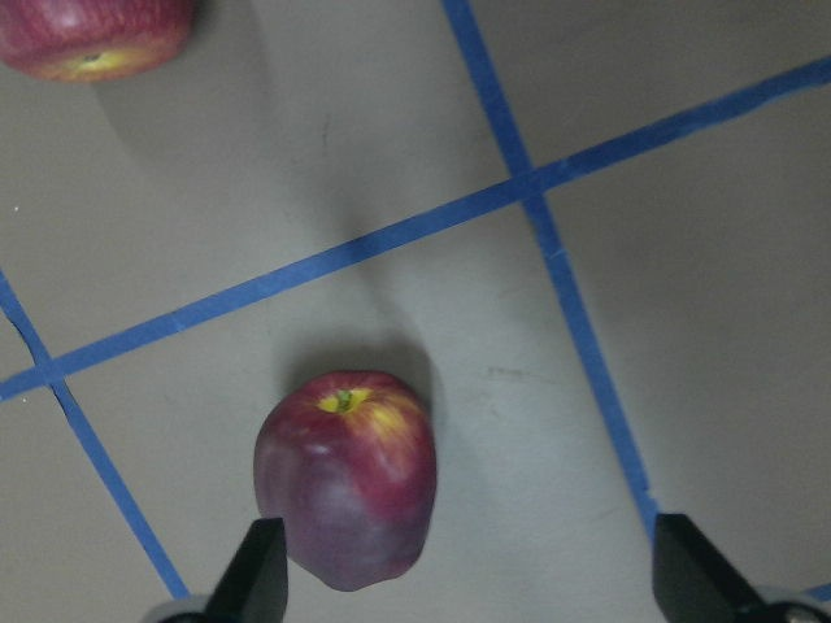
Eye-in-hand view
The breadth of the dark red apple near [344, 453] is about 0.072 m.
